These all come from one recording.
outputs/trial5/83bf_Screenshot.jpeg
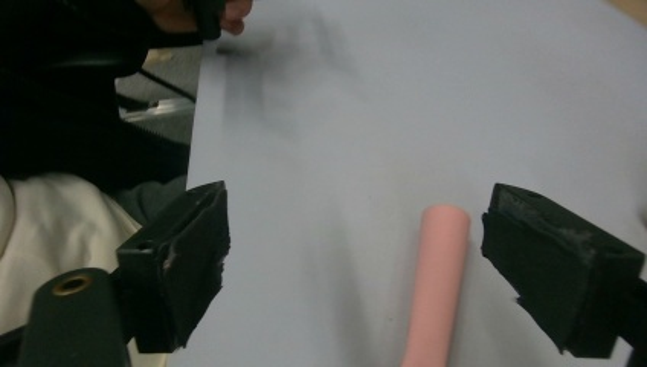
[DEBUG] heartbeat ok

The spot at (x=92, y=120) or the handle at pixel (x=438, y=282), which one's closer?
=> The handle at pixel (x=438, y=282).
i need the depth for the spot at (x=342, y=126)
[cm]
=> 29.9 cm.
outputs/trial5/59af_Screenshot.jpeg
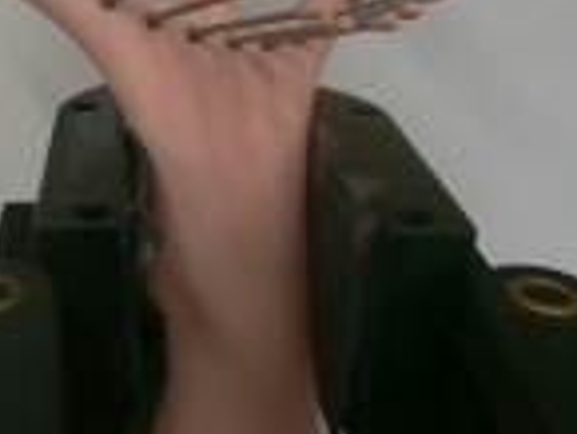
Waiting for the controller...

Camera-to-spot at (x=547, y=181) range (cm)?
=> 22.2 cm.
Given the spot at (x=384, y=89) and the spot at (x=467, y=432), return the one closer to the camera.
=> The spot at (x=467, y=432).
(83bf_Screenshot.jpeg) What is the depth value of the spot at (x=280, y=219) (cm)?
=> 24.2 cm.
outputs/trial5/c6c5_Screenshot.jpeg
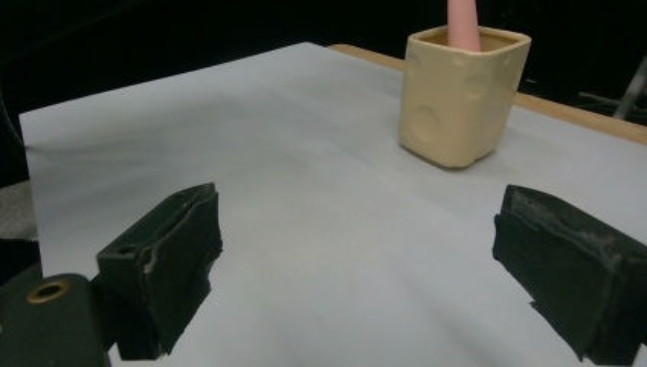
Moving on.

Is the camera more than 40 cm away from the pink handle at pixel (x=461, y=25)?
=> Nope.
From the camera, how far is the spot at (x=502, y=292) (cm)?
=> 20.6 cm.
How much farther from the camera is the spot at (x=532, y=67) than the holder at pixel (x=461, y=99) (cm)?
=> 141.1 cm.
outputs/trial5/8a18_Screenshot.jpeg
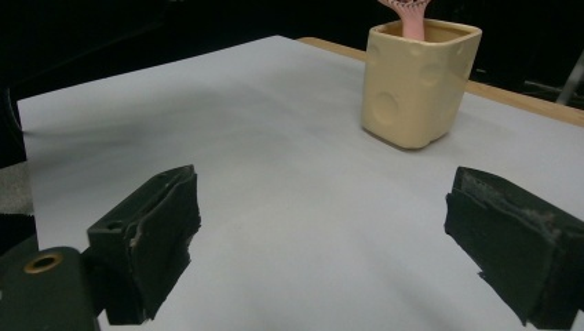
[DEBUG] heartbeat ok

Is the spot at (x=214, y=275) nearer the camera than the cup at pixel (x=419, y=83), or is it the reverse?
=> The spot at (x=214, y=275).
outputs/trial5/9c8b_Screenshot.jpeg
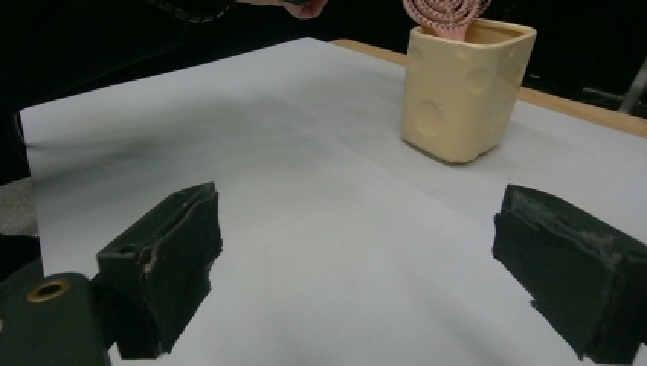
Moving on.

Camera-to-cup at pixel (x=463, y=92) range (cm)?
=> 26.1 cm.
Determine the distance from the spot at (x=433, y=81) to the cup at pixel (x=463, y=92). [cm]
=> 2.7 cm.
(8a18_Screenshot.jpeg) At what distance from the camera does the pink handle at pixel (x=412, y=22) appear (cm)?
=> 29.1 cm.
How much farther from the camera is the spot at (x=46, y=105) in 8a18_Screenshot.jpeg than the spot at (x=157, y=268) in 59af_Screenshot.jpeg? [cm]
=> 36.3 cm.
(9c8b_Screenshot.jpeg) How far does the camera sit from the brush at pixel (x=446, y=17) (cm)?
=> 27.9 cm.
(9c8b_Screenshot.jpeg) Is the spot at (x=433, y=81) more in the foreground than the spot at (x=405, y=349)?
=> Nope.
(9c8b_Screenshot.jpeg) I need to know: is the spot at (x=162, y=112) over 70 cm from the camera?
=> Nope.
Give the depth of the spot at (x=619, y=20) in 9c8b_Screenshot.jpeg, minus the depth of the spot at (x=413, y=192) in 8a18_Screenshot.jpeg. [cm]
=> 110.3 cm.
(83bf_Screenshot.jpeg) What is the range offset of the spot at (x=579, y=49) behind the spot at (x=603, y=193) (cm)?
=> 11.1 cm.
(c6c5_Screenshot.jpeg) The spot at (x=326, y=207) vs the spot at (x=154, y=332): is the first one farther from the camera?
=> Yep.
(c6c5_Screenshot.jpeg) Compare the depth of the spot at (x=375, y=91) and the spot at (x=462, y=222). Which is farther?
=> The spot at (x=375, y=91).
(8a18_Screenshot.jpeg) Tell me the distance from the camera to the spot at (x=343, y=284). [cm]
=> 19.6 cm.
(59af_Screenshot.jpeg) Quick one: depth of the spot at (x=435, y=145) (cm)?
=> 21.7 cm.
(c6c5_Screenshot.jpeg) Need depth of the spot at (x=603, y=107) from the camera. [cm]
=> 156.9 cm.
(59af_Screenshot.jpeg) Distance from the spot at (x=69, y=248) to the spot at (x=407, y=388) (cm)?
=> 3.2 cm.
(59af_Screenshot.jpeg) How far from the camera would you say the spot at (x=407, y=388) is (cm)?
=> 8.1 cm.
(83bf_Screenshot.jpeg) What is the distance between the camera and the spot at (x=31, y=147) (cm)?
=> 28.0 cm.
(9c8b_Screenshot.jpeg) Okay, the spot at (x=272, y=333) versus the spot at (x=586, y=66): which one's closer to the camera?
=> The spot at (x=272, y=333).
